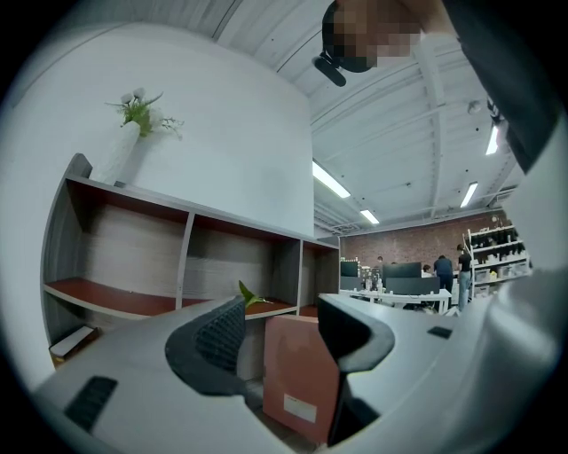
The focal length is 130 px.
What distance separates point x=391, y=221 from the camera? Tell me briefly.
Around 13.0 feet.
depth of point x=195, y=301
Tell me briefly.
1.0 feet from the camera.
distance from camera to point x=304, y=273? Tell me briefly.
Depth: 2.0 feet.
Distance of point x=381, y=199 from the lens? Answer in a sentence.
The depth is 9.7 feet.
What distance is point x=323, y=233 from the camera at? Answer in a sentence.
Point x=323, y=233 sits about 16.5 feet away.
Let me know the depth of point x=356, y=229. Tell me briefly.
About 15.7 feet.
Depth of point x=337, y=150 from the viewer? Tell me briefly.
Maybe 6.2 feet.
